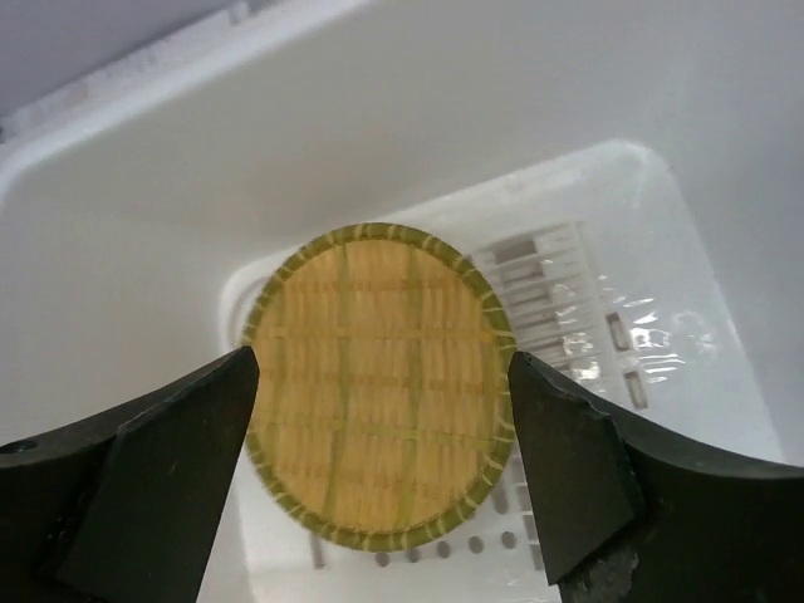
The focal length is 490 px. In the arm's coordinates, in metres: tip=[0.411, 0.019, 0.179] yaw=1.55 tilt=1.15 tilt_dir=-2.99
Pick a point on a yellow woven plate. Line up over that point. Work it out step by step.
Yellow woven plate: pixel (381, 436)
Going straight down, the gripper lands at: (470, 391)
Error right in the picture ≈ -0.053 m
Error up in the picture ≈ -0.025 m
Picture right, in the arm's axes = (cos(yaw), sin(yaw)) = (cos(1.55), sin(1.55)) = (0.021, 1.000)
Picture up, in the arm's axes = (-sin(yaw), cos(yaw)) = (-1.000, 0.021)
Move = error right × picture right + error up × picture up = -0.053 × (0.021, 1.000) + (-0.025) × (-1.000, 0.021) = (0.024, -0.054) m
New position = tip + move = (0.411, 0.019) + (0.024, -0.054) = (0.435, -0.035) m
Length of the move = √(0.024² + (-0.054)²) = 0.059 m
Lined up before moving (within 0.02 m)? 0.059 ≥ 0.02, so no
